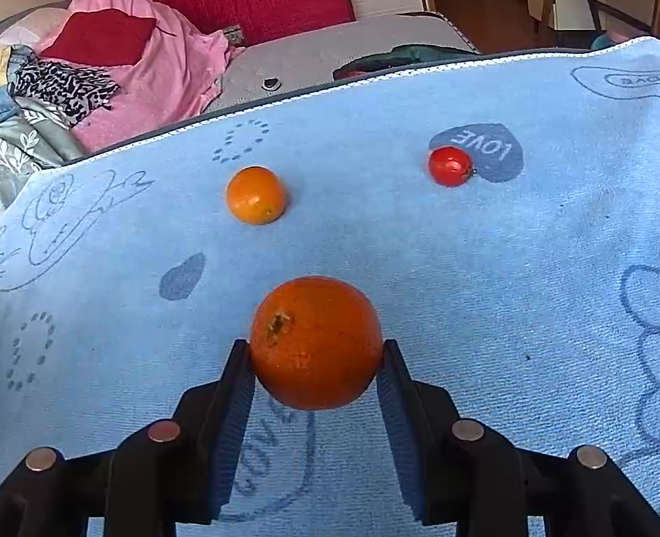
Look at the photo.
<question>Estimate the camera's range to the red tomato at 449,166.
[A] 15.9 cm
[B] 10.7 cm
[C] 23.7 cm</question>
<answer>C</answer>
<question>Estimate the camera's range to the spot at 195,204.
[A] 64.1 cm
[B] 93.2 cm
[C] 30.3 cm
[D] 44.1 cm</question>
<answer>C</answer>
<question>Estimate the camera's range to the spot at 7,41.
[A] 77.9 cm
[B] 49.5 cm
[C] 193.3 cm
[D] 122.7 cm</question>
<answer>D</answer>
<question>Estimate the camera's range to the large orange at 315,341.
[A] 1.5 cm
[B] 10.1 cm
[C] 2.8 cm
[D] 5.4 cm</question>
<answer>B</answer>
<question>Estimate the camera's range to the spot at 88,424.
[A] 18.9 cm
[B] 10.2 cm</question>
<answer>A</answer>
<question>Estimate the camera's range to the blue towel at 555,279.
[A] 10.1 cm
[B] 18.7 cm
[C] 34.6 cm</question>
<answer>B</answer>
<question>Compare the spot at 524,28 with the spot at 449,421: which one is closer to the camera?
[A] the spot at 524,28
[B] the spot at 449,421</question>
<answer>B</answer>
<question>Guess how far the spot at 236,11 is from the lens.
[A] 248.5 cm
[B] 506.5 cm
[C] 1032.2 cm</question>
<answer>A</answer>
